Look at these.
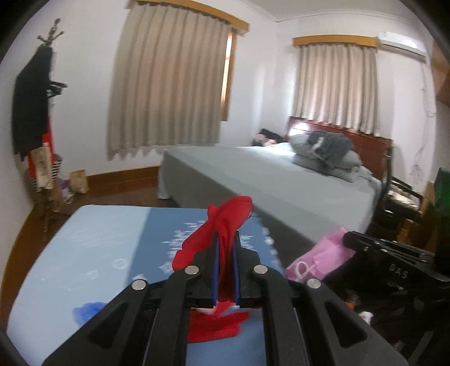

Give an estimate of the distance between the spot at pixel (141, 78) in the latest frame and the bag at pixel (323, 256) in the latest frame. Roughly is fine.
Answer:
2.2 metres.
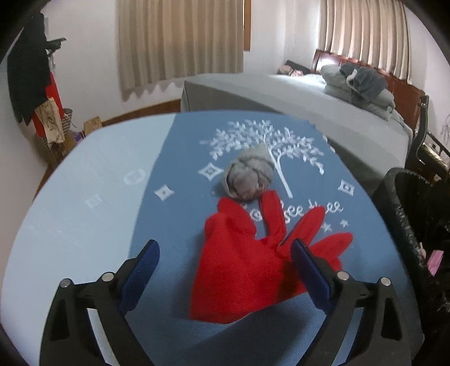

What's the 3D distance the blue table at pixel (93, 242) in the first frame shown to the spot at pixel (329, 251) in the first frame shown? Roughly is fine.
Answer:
0.5 metres.
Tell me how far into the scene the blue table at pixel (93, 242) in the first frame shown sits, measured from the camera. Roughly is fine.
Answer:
0.3 metres.
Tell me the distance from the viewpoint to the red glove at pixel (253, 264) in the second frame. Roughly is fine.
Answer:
0.1 metres.
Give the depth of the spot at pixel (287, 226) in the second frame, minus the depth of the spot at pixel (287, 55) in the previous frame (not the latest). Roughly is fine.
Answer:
-2.1 metres.
